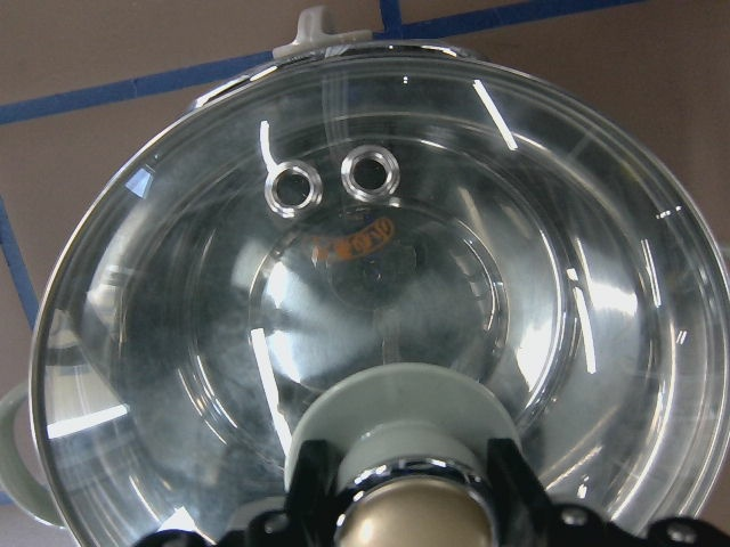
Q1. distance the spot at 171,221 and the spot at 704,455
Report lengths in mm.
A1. Roughly 203 millimeters.

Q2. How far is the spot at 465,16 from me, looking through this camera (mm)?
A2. I'd say 274 millimeters.

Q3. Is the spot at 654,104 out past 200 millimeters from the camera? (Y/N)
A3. Y

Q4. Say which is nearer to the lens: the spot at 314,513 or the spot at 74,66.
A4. Looks like the spot at 314,513.

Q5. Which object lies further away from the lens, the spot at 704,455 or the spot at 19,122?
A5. The spot at 19,122 is farther.

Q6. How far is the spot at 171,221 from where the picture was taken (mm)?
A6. Somewhere near 188 millimeters.

